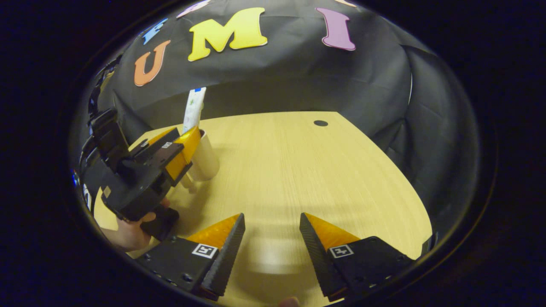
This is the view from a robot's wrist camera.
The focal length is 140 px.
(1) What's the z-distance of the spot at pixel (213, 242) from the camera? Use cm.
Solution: around 8.1 cm
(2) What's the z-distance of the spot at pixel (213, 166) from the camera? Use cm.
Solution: around 28.1 cm
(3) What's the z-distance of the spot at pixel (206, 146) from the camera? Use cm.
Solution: around 25.0 cm
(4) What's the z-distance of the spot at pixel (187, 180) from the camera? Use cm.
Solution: around 22.4 cm
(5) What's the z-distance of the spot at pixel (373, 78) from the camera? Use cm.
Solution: around 40.0 cm
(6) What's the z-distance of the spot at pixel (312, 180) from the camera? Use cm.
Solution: around 26.6 cm
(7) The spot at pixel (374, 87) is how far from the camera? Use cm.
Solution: around 42.9 cm
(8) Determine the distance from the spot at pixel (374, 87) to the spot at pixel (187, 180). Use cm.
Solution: around 79.4 cm
